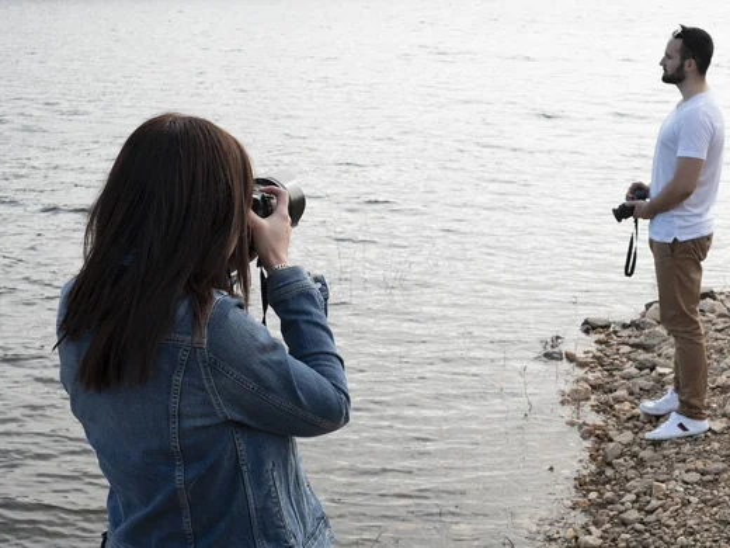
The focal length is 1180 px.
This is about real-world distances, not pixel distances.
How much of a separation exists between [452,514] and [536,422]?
57.5 inches

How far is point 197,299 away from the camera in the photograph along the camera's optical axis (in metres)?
2.15

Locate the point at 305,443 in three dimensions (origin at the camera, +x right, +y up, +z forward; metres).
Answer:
(-0.39, -1.11, 7.75)

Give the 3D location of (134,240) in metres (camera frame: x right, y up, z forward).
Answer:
(-0.43, 0.06, 2.18)

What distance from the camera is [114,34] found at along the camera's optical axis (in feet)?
139

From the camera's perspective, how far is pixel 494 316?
10.6 m

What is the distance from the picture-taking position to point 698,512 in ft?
18.5

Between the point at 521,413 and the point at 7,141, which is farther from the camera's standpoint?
the point at 7,141

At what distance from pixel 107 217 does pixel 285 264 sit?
38cm

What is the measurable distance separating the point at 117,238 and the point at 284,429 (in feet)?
1.56

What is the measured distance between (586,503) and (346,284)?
5.71m

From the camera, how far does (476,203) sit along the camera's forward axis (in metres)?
15.6

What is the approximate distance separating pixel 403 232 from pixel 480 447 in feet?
21.5

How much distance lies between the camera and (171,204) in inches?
84.9

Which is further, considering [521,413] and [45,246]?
[45,246]

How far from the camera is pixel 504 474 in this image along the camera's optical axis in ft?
23.4

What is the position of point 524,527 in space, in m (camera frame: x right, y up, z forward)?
(0.86, -1.37, 6.34)

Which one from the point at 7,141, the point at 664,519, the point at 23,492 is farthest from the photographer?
the point at 7,141

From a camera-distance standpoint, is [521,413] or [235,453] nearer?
[235,453]

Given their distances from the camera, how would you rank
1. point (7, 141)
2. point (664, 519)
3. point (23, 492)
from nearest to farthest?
point (664, 519) → point (23, 492) → point (7, 141)

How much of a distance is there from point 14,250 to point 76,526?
6.86 metres

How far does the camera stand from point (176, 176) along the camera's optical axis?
216 cm

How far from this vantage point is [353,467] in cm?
741
